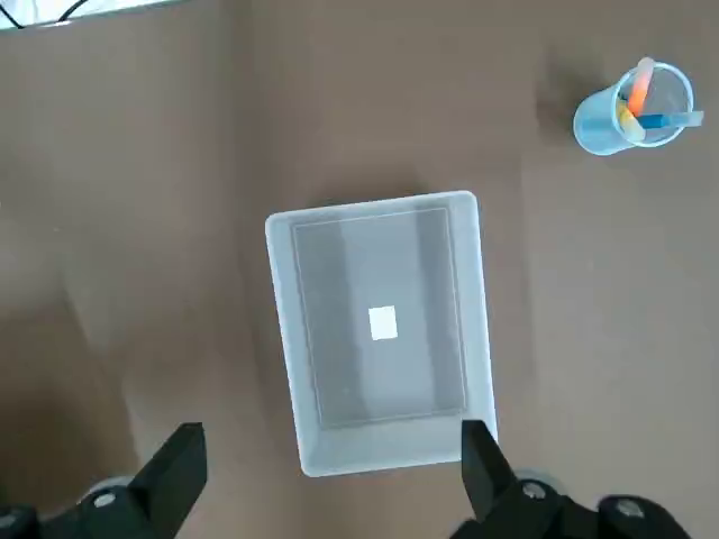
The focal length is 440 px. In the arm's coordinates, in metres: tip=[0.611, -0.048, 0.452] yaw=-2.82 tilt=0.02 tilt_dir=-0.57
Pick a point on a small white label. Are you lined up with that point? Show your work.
Small white label: pixel (383, 322)
Spot straight below the gripper: (360, 279)
Error right in the image ≈ 0.031 m
Error up in the image ≈ -0.061 m
Image right, in the arm's axes = (cos(yaw), sin(yaw)) = (cos(-2.82), sin(-2.82)) = (-0.949, -0.316)
Image up, in the arm's axes = (-sin(yaw), cos(yaw)) = (0.316, -0.949)
Move = error right × image right + error up × image up = 0.031 × (-0.949, -0.316) + (-0.061) × (0.316, -0.949) = (-0.049, 0.048) m
Goal = tip + move = (0.611, -0.048) + (-0.049, 0.048) = (0.562, 0.000) m
Length of the move = √((-0.049)² + 0.048²) = 0.069 m
Lined up (within 0.02 m)? 0.069 ≥ 0.02, so no
